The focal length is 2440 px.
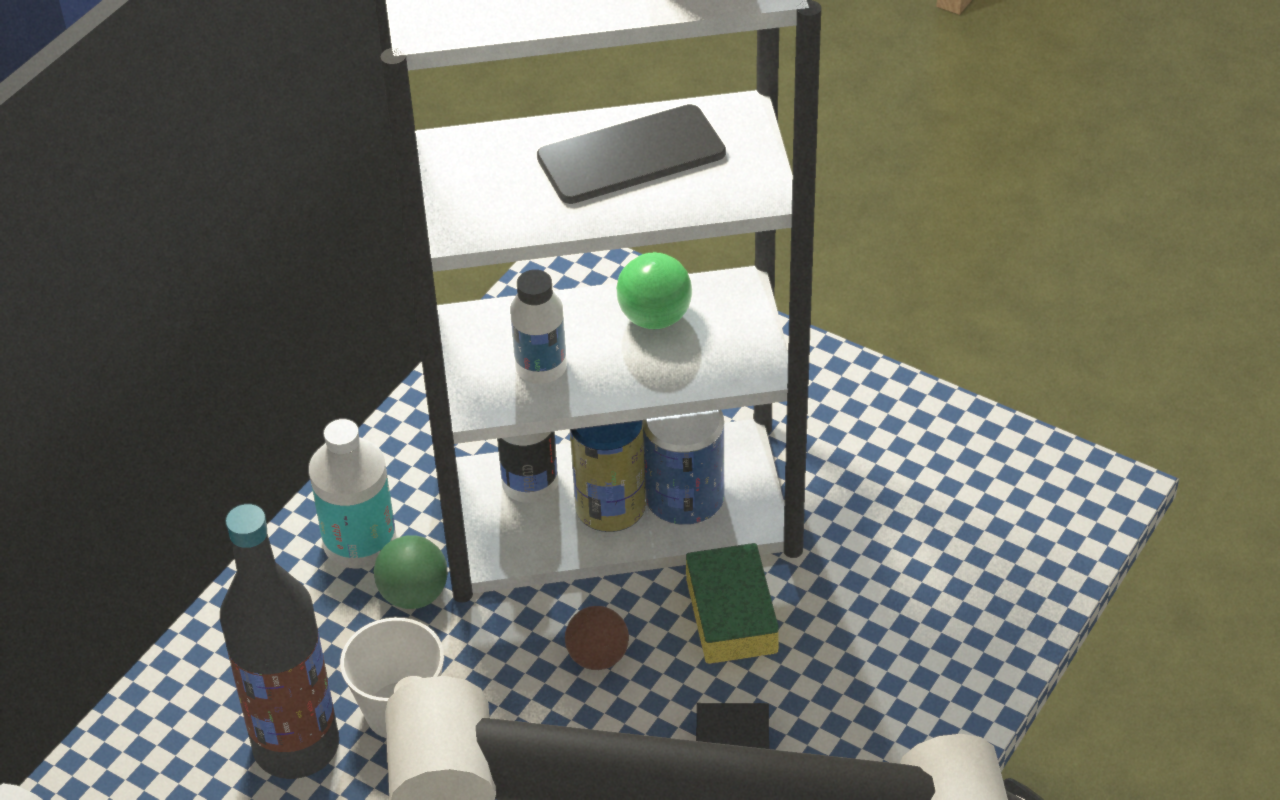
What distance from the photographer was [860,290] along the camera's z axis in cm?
340.0

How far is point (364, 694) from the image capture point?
2.064m

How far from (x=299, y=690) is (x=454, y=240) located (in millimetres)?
398

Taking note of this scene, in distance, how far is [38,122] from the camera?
6.981 ft

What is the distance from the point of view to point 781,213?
6.386 feet

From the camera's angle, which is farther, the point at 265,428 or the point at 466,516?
the point at 265,428

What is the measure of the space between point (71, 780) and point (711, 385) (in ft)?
2.126

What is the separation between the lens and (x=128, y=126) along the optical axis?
2240 mm

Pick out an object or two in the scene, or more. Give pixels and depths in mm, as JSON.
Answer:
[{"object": "cup", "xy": [388, 663], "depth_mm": 2145}, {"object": "block", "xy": [733, 724], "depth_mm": 2094}]

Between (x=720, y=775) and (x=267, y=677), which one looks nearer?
(x=720, y=775)

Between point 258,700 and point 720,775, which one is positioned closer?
point 720,775

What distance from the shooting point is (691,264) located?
11.303 ft

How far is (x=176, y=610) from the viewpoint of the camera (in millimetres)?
2641

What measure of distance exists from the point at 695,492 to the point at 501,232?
15.42 inches

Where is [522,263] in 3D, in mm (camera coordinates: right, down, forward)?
(-122, -141, 2527)

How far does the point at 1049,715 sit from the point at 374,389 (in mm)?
887

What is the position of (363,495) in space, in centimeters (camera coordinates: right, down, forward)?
(-24.8, 8.6, 218.7)

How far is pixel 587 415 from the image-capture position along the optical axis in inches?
81.95
